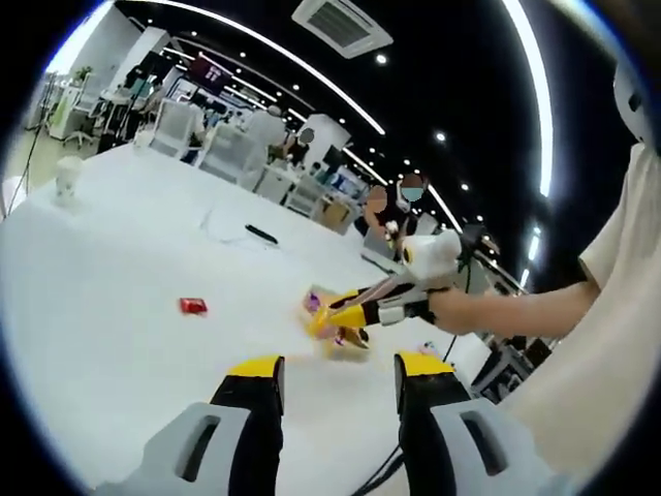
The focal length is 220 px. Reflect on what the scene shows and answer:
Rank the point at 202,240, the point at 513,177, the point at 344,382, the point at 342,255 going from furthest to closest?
the point at 513,177 > the point at 342,255 > the point at 202,240 > the point at 344,382

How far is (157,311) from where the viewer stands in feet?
0.739

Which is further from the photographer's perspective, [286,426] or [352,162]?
[352,162]

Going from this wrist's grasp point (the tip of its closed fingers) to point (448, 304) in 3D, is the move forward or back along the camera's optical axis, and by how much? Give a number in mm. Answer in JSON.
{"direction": "forward", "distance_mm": 136}

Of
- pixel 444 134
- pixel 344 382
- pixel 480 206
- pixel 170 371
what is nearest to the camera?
pixel 170 371

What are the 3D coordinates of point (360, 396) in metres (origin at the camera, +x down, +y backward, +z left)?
(0.255, -0.332, -0.046)

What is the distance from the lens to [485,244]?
4.875 metres

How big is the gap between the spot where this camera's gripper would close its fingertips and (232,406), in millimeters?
74

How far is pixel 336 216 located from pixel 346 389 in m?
4.483

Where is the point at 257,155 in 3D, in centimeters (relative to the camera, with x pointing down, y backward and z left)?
(-91.4, -180.6, 72.3)

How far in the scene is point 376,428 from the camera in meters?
0.274

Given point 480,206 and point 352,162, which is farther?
point 352,162

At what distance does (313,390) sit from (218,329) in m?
0.173

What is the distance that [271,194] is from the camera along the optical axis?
9.345 feet

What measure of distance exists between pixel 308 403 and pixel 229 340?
148mm

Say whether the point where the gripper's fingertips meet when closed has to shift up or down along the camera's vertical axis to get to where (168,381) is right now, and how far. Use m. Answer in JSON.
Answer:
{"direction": "down", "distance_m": 0.095}

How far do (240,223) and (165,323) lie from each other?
18.88 inches

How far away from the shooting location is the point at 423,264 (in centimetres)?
26.7

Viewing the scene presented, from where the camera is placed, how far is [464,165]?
3.461 meters

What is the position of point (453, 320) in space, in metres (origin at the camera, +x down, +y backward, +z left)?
(0.095, -0.268, -0.168)

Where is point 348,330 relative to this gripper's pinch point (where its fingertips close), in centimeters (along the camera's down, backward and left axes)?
(11.6, -33.4, -3.1)

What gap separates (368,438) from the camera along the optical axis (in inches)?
9.71

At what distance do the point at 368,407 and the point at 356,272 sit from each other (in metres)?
0.692

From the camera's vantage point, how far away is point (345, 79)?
3043 mm

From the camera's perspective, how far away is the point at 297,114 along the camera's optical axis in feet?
16.725

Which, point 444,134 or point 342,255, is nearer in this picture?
point 342,255

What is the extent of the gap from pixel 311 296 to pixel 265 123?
6.528ft
